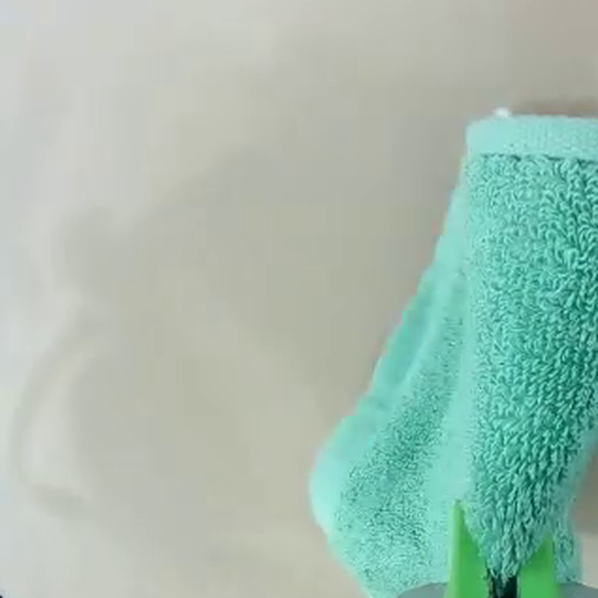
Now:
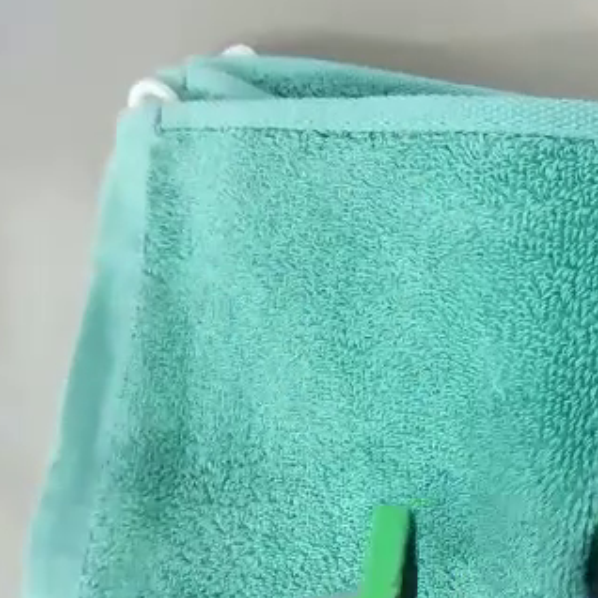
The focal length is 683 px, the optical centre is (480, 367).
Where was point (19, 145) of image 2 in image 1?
hidden
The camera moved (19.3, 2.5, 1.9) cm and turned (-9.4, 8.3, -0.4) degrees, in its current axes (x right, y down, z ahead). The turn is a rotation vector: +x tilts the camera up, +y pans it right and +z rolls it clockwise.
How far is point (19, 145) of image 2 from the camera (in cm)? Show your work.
Match in image 1: hidden, so can't triangulate
Estimated depth ~ 24.0 cm
